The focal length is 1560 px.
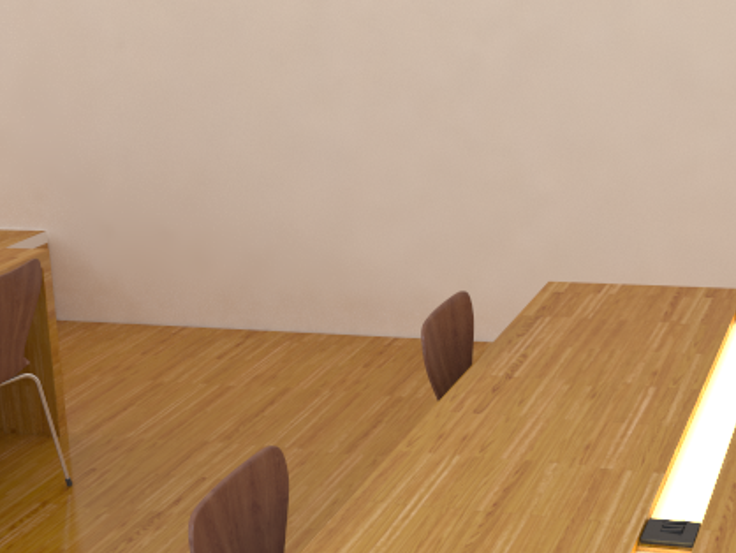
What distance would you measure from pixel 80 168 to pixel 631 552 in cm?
414

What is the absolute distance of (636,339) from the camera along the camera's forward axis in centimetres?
363

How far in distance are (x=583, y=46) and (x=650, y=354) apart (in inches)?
85.4

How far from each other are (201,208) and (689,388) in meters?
3.15

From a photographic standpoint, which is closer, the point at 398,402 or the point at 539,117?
the point at 398,402

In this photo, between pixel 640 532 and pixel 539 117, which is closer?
pixel 640 532

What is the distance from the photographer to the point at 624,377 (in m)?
3.35

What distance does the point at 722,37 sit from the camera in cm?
528

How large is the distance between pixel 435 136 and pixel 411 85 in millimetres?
205

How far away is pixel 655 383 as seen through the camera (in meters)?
3.31

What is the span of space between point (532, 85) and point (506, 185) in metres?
0.38

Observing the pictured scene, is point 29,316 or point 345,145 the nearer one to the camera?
point 29,316

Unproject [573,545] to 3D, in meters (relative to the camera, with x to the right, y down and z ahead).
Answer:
(0.33, 0.43, 2.51)

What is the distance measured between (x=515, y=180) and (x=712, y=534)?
126 inches

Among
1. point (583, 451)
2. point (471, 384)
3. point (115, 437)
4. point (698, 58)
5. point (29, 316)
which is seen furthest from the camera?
point (698, 58)

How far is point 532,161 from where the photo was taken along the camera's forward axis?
5.60m

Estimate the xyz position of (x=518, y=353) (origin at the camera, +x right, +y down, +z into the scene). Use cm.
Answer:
(34, 18, 357)

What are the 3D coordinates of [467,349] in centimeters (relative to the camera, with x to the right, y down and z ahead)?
(24, 18, 377)

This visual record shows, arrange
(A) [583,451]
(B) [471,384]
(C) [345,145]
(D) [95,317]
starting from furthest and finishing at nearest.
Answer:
(D) [95,317]
(C) [345,145]
(B) [471,384]
(A) [583,451]

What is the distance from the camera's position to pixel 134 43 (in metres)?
6.01

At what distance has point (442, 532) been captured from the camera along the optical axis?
259cm

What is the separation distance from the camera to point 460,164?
5691 mm

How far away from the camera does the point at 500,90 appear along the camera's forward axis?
5.57 meters
